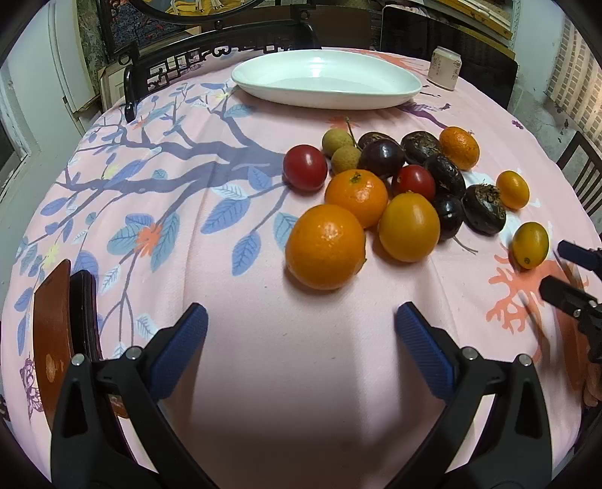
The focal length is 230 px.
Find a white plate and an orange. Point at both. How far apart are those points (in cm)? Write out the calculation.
White plate: pixel (320, 78), depth ~ 28.1 cm
Orange: pixel (324, 252), depth ~ 9.5 cm
Gap across the image ~ 24.1 cm
Depth gap = 28.1 - 9.5 = 18.6 cm
Distance = sqrt(gap across the image**2 + depth gap**2) = sqrt(24.1**2 + 18.6**2) = 30.4 cm
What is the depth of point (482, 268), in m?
0.124
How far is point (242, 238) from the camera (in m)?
0.135
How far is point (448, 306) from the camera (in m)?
0.111
